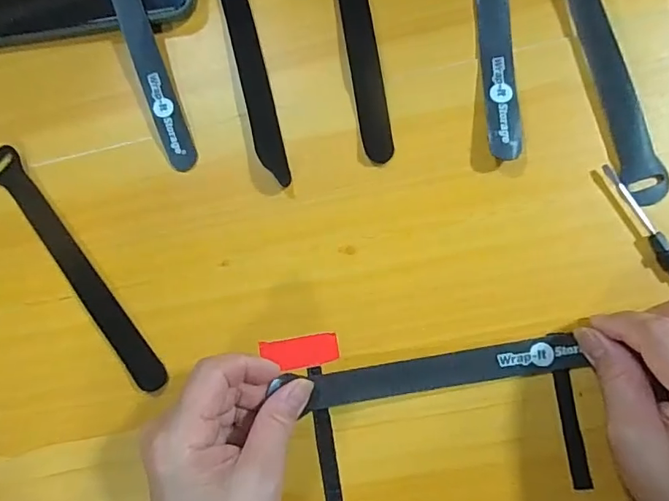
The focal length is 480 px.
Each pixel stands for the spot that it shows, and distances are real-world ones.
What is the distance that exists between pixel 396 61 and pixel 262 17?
0.310ft

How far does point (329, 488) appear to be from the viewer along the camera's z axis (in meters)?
0.289

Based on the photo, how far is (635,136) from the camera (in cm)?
27.9

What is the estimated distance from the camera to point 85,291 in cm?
31.7

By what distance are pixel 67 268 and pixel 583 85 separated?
1.133 ft

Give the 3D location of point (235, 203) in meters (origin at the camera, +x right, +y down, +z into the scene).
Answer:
(-0.063, -0.030, 0.307)

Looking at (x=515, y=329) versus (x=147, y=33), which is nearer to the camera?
(x=515, y=329)

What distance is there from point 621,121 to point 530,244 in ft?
0.290

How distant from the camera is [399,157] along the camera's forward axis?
0.296 metres

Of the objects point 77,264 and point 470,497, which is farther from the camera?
point 77,264

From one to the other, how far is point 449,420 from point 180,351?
0.168 metres

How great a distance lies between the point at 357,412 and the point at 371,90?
198 mm

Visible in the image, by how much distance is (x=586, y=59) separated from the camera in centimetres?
28.6

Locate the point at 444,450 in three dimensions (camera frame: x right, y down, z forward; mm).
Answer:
(63, 115, 285)

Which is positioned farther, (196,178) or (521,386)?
(196,178)

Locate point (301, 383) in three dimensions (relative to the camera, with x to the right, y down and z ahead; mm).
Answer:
(-19, 75, 276)

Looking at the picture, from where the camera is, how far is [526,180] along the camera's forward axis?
0.287 meters

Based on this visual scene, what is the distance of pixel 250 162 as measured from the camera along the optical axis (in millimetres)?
308

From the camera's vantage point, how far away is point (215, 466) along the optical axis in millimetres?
239

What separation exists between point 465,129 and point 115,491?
307 mm

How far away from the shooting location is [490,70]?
0.291m
